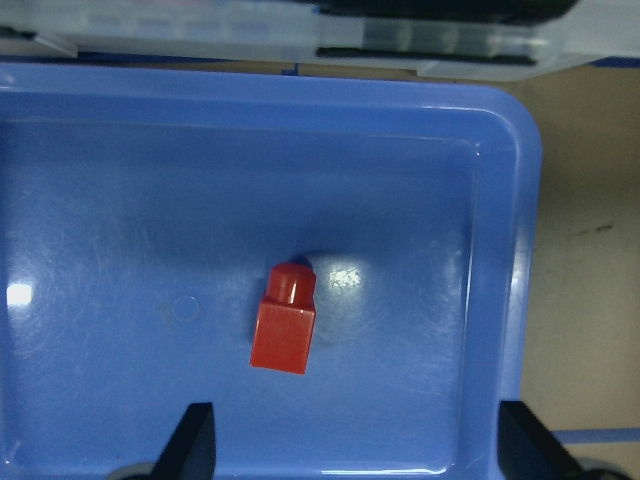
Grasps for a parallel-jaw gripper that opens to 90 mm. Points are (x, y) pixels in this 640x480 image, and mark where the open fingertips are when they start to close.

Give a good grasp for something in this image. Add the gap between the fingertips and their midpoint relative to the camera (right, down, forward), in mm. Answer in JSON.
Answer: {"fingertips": [[241, 304], [331, 318]], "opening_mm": 55, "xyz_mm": [-23, 43, 278]}

